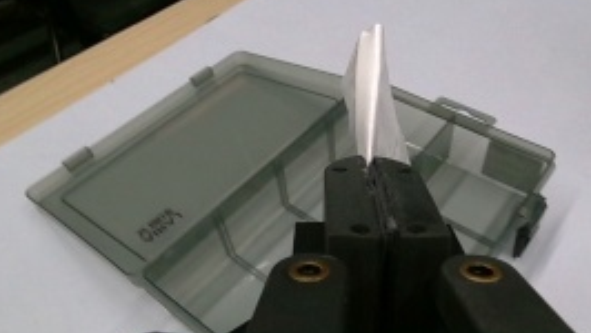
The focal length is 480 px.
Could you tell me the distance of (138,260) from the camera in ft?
0.904

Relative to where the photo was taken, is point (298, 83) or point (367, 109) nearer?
point (367, 109)

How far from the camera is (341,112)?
1.060 ft

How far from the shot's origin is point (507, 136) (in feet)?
0.922

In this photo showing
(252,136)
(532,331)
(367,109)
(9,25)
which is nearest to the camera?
(532,331)

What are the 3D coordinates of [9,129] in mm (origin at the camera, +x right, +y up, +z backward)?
(-238, 30, -428)

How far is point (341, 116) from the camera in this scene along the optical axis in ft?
1.063

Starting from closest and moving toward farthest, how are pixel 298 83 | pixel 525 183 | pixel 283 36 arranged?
pixel 525 183 → pixel 298 83 → pixel 283 36

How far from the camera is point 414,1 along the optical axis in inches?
19.01

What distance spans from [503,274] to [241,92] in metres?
0.340

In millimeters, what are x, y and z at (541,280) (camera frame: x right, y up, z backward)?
(137, -63, -254)

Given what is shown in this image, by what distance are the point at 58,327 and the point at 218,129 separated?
0.546ft

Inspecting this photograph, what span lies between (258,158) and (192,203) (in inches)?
2.17

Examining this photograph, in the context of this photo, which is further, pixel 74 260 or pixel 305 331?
pixel 74 260

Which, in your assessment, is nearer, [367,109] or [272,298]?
[272,298]

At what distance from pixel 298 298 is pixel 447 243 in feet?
0.095

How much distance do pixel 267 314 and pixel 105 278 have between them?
0.251 meters

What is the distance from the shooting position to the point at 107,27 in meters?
0.973

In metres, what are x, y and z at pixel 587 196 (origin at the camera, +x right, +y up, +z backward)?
(0.187, -0.019, -0.292)

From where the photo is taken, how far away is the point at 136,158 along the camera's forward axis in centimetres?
35.0

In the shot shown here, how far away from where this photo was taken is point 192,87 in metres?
0.399

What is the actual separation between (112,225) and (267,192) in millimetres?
100

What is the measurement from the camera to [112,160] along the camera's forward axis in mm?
350
